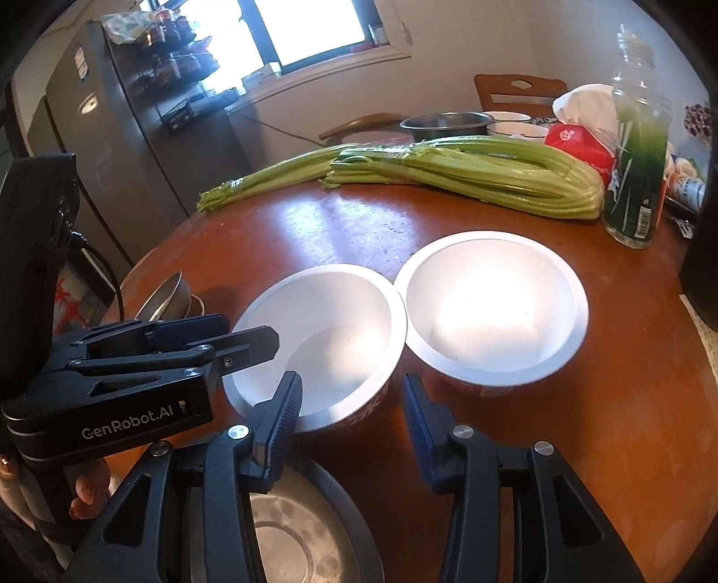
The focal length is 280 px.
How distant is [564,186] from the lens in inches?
7.73

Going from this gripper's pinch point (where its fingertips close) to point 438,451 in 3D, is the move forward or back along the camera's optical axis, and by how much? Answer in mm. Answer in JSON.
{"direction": "back", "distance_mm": 59}

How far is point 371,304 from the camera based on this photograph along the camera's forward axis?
16.4 cm

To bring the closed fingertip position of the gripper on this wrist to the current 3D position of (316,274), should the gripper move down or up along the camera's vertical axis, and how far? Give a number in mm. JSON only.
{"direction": "up", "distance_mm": 57}

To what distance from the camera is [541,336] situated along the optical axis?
0.140 meters

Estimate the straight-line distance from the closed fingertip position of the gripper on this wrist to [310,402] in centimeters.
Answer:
4.5

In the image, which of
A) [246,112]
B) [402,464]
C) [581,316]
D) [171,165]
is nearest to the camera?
[581,316]

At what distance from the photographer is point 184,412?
72 mm

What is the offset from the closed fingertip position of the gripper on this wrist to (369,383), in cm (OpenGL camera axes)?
(0.5, 0.4, 1.6)

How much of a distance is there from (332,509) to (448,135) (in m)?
0.444

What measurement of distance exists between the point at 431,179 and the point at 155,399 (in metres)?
0.340

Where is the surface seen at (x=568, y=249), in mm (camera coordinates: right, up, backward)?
(199, 54, -197)

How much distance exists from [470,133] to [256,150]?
4.113ft

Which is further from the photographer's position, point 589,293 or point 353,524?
point 589,293

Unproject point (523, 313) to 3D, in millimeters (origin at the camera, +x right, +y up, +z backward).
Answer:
(110, -5, -156)

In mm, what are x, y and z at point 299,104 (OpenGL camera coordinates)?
(-262, 956, -1038)

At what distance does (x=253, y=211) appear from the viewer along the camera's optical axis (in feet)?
1.498

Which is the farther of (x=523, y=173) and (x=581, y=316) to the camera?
(x=523, y=173)

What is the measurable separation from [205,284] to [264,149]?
1.215m

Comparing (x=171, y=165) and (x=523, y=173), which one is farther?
(x=171, y=165)

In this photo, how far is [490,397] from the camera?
0.143 meters

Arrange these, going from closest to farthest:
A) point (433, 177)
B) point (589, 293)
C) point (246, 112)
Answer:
point (589, 293) < point (433, 177) < point (246, 112)

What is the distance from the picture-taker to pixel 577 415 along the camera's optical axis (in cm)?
11.4

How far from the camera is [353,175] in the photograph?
396mm

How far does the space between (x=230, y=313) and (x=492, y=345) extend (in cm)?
24.2

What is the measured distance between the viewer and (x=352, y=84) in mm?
949
